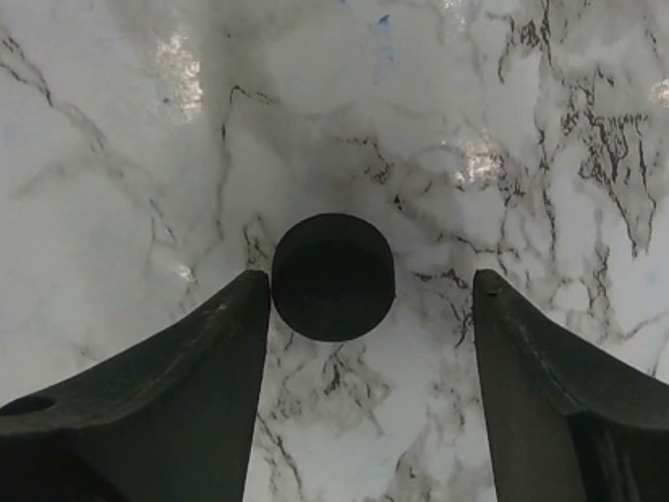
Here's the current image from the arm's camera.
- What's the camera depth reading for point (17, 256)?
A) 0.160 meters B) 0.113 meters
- A) 0.160 meters
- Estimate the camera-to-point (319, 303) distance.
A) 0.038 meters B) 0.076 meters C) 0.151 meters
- C) 0.151 meters
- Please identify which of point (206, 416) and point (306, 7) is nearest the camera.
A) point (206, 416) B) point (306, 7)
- A) point (206, 416)
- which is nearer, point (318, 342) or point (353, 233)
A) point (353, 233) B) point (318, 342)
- A) point (353, 233)
